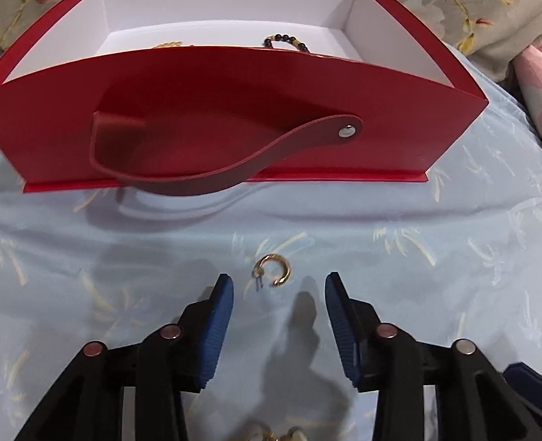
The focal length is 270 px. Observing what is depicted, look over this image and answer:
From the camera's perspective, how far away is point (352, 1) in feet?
0.823

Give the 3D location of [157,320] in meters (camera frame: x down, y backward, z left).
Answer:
(0.049, -0.119, 0.056)

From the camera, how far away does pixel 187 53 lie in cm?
9.1

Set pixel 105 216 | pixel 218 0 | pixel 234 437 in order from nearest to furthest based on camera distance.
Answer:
pixel 234 437, pixel 105 216, pixel 218 0

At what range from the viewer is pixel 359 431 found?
10.0 centimetres

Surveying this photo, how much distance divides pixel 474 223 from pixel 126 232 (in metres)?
0.260

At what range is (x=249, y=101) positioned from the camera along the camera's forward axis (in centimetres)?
11.9

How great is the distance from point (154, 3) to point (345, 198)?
31.1cm

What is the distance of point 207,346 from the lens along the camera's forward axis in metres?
0.078

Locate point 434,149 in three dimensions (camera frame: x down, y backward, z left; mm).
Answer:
(-51, -169, -120)

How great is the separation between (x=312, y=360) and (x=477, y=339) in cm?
11.9

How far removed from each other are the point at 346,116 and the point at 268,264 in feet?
0.288

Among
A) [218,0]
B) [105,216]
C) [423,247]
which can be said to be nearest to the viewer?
[105,216]

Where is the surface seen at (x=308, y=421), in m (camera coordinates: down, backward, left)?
(0.095, -0.103, -0.017)

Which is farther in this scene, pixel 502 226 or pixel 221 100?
pixel 502 226

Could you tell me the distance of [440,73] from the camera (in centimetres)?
16.1

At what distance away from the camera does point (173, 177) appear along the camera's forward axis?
16.4cm

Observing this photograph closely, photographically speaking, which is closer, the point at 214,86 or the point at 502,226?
the point at 214,86

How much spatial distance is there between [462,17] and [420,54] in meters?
0.382

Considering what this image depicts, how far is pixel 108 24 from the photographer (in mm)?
230

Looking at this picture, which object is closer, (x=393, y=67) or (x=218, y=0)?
(x=393, y=67)

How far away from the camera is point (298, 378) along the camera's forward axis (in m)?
0.114

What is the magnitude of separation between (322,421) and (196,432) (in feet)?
0.192
